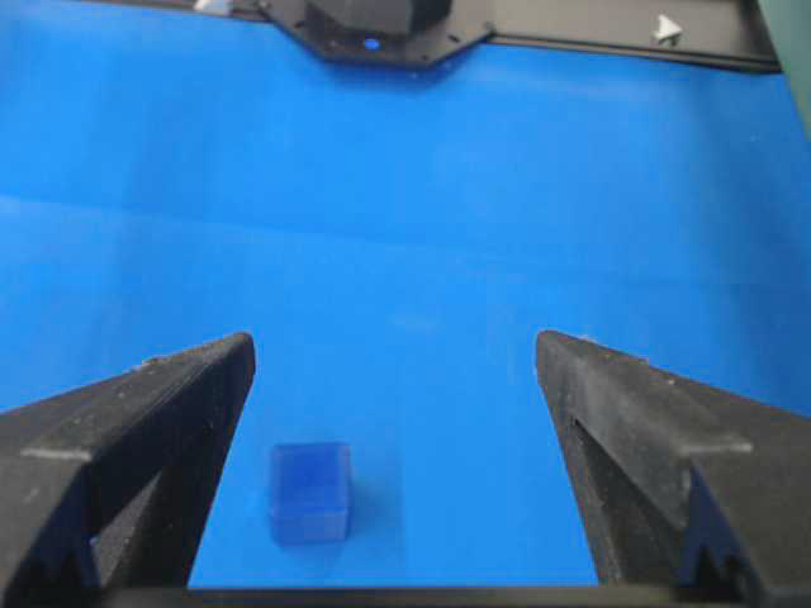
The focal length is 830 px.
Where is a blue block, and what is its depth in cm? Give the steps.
Position in the image: (311, 487)
Edges: (311, 445), (311, 541)
Span in pixels = 541 - 445 = 96 px
Physical span ≈ 4.9 cm
Distance = focal length · physical span / span in pixels = 830 · 4.9 / 96 = 42.4 cm
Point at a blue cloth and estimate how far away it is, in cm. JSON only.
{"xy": [209, 183], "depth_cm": 56.6}
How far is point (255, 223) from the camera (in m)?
0.549
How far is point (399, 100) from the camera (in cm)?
64.4
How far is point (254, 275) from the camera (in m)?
0.521
